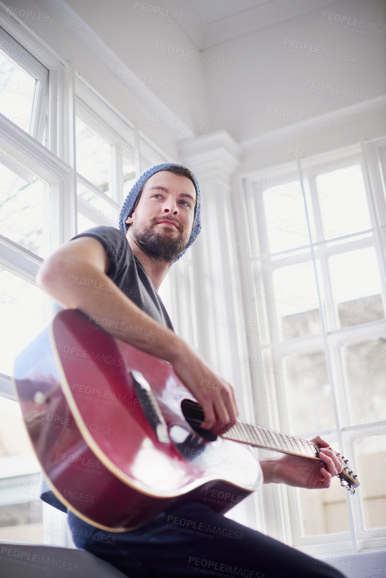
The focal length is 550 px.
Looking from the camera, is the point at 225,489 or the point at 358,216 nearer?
the point at 225,489

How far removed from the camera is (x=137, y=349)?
1.28 metres

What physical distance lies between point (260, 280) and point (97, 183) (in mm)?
1044

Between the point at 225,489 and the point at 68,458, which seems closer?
the point at 68,458

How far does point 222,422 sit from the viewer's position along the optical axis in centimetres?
125

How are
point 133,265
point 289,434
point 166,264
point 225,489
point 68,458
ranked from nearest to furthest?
point 68,458 → point 225,489 → point 133,265 → point 166,264 → point 289,434

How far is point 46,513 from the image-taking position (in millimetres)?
1811

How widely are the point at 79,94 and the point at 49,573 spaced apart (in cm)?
198

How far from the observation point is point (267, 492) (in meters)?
2.60

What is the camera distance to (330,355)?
2.72 meters

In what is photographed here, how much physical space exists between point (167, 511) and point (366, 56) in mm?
2768

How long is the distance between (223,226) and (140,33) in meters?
1.09

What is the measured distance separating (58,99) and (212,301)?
4.08 feet

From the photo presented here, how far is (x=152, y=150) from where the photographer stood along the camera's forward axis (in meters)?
2.95

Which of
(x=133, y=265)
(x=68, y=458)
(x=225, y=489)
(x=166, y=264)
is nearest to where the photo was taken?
(x=68, y=458)

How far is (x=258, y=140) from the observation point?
3199 millimetres

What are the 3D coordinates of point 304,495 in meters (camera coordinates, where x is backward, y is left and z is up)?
(-2.63, -0.53, -0.98)

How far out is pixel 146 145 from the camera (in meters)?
2.90

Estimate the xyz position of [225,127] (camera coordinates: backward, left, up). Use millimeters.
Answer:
(-3328, -195, 974)

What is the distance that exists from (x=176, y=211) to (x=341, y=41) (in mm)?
1928

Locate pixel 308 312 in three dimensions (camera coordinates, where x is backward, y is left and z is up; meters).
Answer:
(-2.88, -0.60, -0.12)

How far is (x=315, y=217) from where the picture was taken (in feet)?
9.84

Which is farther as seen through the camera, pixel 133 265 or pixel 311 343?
pixel 311 343
